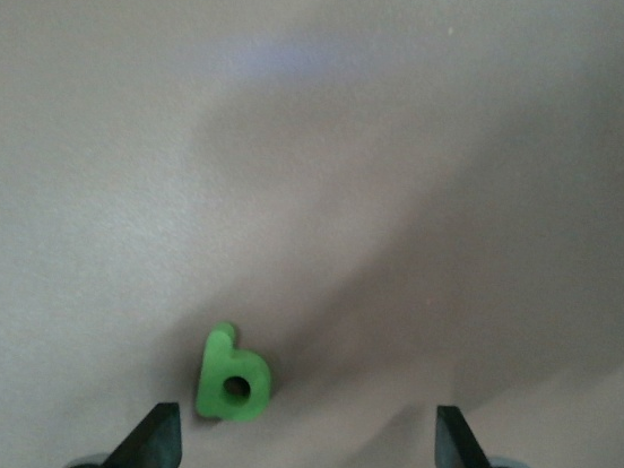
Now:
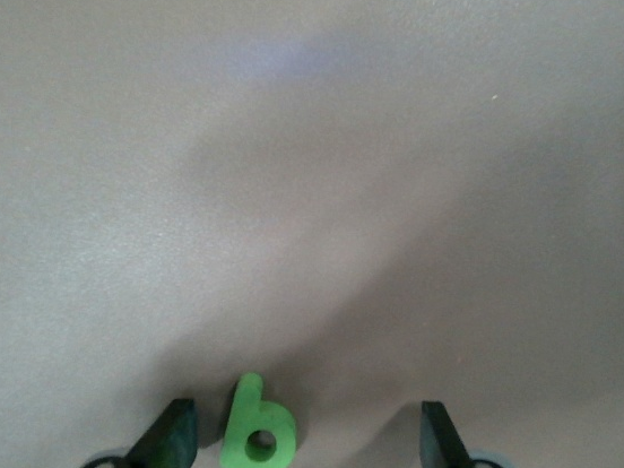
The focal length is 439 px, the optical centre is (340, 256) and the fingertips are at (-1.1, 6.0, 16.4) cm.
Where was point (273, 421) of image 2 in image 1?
[246, 368]
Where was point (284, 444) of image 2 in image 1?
[258, 390]
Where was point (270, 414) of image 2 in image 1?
[243, 361]
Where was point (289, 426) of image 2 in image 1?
[262, 372]
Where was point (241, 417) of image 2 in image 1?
[214, 365]
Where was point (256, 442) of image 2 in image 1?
[230, 388]
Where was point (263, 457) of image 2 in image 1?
[239, 402]
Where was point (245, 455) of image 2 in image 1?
[221, 400]
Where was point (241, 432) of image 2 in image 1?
[215, 379]
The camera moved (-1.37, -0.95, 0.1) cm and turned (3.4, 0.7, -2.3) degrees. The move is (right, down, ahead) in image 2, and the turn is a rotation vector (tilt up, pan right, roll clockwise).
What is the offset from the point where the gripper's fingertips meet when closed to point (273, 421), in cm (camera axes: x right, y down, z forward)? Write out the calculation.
In image 1: (246, 368)
Lens distortion: small
Corrected for the turn = (246, 368) rotated by (-3.4, -0.7, 2.3) degrees = (234, 392)
Parallax in x = 234 - 273 = -39 px
Pixels from centre = 234 - 340 = -106 px
Depth = (focal length * move right - pixels from centre * move ahead) / parallax = (439 * (-1.37) - (-106) * 0.1) / (-39) = (-601.43 - (-10.6)) / (-39) = -590.83 / (-39) = 15.1 cm
Right of the camera = (x - centre x) * depth / focal length = (273 - 340) * 15.1 / 439 = -2.3 cm
Down from the camera = (y - centre y) * depth / focal length = (421 - 256) * 15.1 / 439 = 5.7 cm
Offset = (right, down, depth) - fingertips = (-2.3, 5.7, 15.1) - (-1.1, 6.0, 16.4) = (-1.2, -0.3, -1.3) cm
Would the fingertips close on that exact spot? yes
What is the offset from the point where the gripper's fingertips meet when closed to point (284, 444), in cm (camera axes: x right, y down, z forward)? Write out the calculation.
In image 1: (258, 390)
Lens distortion: small
Corrected for the turn = (258, 390) rotated by (-3.4, -0.7, 2.3) degrees = (245, 416)
Parallax in x = 245 - 284 = -39 px
Pixels from centre = 245 - 340 = -95 px
Depth = (focal length * move right - pixels from centre * move ahead) / parallax = (439 * (-1.37) - (-95) * 0.1) / (-39) = (-601.43 - (-9.5)) / (-39) = -591.93 / (-39) = 15.2 cm
Right of the camera = (x - centre x) * depth / focal length = (284 - 340) * 15.2 / 439 = -1.9 cm
Down from the camera = (y - centre y) * depth / focal length = (444 - 256) * 15.2 / 439 = 6.5 cm
Offset = (right, down, depth) - fingertips = (-1.9, 6.5, 15.2) - (-1.1, 6.0, 16.4) = (-0.8, 0.5, -1.2) cm
Would the fingertips close on that exact spot? yes
